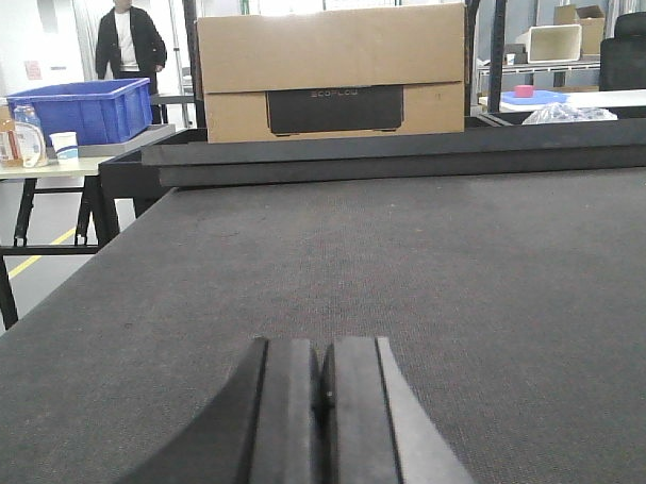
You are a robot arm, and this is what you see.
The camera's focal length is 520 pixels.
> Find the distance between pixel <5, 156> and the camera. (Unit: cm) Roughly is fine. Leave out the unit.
134
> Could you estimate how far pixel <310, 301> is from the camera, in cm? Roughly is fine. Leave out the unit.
50
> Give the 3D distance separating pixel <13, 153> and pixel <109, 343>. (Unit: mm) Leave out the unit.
1130
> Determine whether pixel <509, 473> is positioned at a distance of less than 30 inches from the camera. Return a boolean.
true
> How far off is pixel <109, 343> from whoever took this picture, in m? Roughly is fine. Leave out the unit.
0.44
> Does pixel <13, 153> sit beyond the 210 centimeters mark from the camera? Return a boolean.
false
